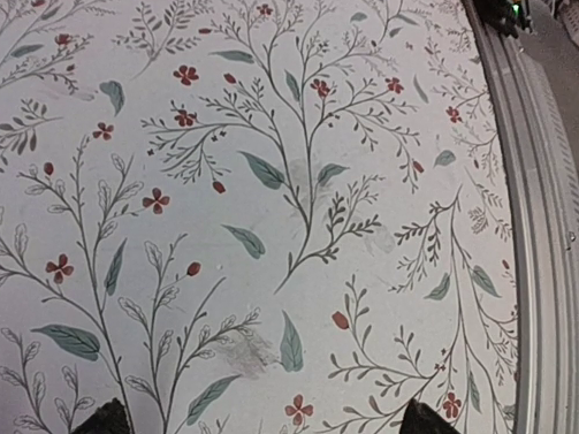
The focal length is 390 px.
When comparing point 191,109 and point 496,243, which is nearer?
point 191,109

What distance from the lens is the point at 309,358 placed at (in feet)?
0.643

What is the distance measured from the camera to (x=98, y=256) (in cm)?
17.9

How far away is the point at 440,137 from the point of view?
0.300 metres

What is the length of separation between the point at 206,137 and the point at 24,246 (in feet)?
0.394

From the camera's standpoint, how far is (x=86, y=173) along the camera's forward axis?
0.630 ft

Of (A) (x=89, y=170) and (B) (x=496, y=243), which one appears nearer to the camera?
(A) (x=89, y=170)

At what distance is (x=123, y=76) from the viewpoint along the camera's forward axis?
0.730 feet

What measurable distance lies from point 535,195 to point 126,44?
1.203ft

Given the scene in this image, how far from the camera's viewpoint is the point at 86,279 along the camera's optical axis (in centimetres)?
17.2

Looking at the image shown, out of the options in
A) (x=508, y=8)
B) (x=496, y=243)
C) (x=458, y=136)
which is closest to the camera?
(x=496, y=243)

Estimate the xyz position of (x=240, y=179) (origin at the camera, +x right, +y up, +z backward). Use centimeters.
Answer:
(-2.8, 2.2, -22.3)

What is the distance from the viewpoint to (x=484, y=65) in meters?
0.384

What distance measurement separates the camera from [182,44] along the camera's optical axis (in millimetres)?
248

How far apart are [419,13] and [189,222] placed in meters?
0.347

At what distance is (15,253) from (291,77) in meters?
0.210

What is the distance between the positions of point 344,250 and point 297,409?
0.094 m

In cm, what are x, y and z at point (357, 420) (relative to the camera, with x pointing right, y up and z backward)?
(3.8, -10.9, -19.1)

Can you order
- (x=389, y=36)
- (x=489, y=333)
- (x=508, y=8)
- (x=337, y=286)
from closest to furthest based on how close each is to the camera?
(x=337, y=286)
(x=489, y=333)
(x=389, y=36)
(x=508, y=8)

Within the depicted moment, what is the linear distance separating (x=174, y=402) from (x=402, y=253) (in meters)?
0.160

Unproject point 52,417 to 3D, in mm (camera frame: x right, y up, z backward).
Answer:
(-109, -93, -142)

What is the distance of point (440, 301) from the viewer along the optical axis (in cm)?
23.8

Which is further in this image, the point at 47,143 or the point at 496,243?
the point at 496,243
